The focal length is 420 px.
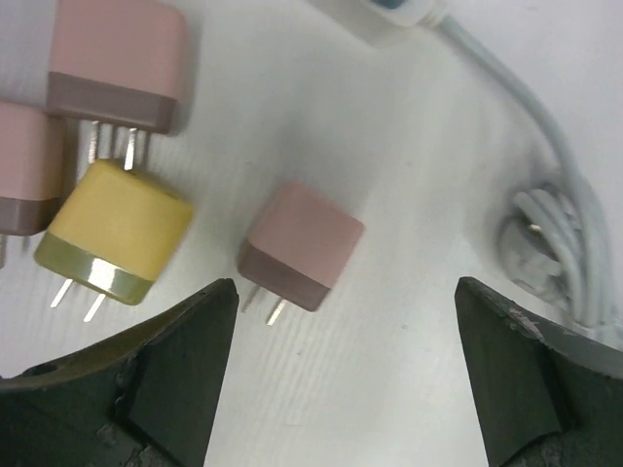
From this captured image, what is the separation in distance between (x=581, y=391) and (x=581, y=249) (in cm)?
14.9

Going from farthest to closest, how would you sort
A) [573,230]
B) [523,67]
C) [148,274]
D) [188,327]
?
1. [523,67]
2. [573,230]
3. [148,274]
4. [188,327]

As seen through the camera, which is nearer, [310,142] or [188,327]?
[188,327]

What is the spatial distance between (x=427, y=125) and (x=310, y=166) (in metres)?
0.063

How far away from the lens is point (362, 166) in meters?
0.202

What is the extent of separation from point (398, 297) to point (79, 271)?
14.4 centimetres

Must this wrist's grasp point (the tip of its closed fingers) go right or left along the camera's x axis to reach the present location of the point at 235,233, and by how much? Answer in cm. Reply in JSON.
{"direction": "left", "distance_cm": 4.7}

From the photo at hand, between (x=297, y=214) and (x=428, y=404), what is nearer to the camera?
(x=297, y=214)

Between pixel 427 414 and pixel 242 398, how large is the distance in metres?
0.106

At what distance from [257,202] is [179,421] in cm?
11.2

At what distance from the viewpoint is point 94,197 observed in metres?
0.157

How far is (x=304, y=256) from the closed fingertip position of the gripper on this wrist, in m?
0.034

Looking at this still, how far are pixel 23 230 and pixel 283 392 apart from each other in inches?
5.25

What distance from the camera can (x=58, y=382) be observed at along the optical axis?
6.6 cm

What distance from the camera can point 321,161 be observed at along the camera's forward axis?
198 mm

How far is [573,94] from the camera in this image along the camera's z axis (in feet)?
0.715

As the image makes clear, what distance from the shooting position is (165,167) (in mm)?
186

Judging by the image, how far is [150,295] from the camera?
195 mm

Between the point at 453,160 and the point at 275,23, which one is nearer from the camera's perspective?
the point at 275,23

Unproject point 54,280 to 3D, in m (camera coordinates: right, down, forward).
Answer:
(-0.107, 0.020, 0.186)

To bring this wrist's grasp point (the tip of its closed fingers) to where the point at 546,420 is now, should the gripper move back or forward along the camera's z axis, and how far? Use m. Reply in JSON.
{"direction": "back", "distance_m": 0.072}

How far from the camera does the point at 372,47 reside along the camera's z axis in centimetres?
19.4

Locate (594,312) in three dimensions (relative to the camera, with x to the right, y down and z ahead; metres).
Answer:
(0.146, 0.041, 0.203)

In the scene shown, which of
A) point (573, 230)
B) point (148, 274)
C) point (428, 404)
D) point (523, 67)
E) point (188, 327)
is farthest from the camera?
point (428, 404)

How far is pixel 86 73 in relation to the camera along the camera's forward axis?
0.151m

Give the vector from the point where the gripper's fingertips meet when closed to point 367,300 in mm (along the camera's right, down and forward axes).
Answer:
(17, 15, 67)

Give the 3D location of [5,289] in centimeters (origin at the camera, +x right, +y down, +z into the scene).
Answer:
(-12.5, 2.3, 18.3)
